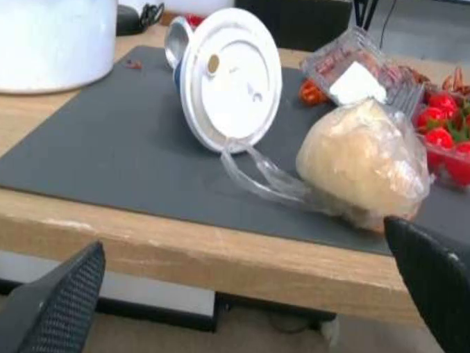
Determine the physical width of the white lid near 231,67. I'd say 8.8 cm.
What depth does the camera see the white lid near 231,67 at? It's 27.1 cm away.
